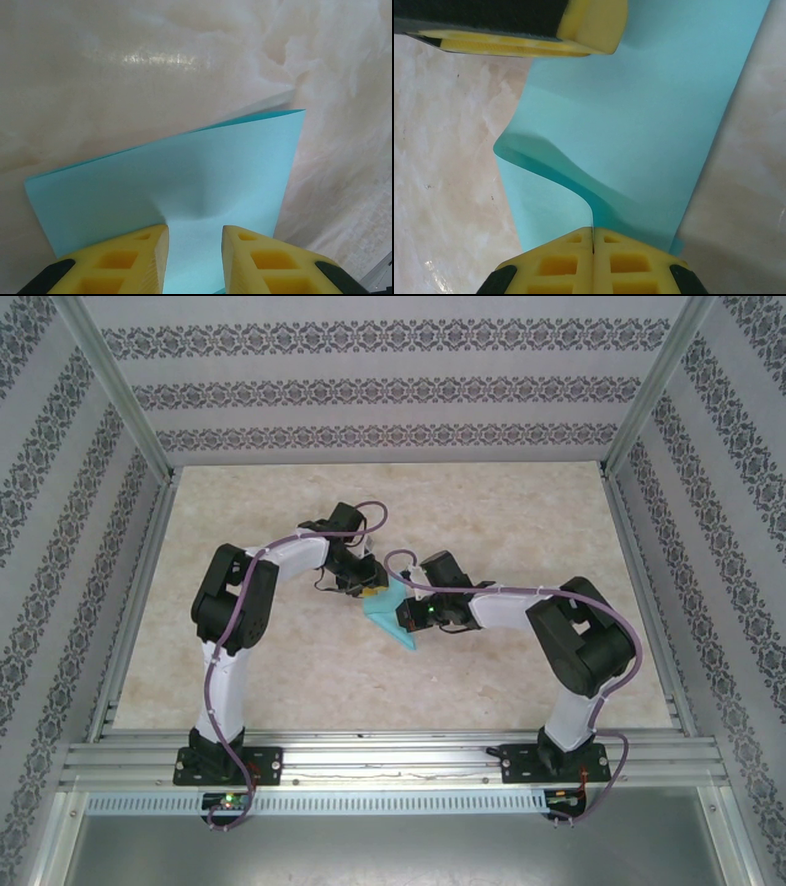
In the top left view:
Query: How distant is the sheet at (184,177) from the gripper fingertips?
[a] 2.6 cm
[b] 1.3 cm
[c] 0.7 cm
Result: [a] 2.6 cm
